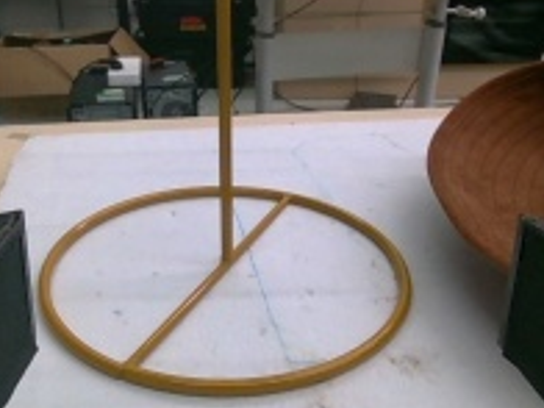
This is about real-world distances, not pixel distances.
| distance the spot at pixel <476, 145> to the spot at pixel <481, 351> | 13.7 cm |
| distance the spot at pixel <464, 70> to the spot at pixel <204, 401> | 286.9 cm |
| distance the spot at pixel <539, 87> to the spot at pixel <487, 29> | 267.8 cm |
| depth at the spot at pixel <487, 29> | 282.7 cm |
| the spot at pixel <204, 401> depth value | 21.3 cm |
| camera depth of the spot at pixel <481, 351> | 24.6 cm |
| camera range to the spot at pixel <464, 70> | 285.5 cm |
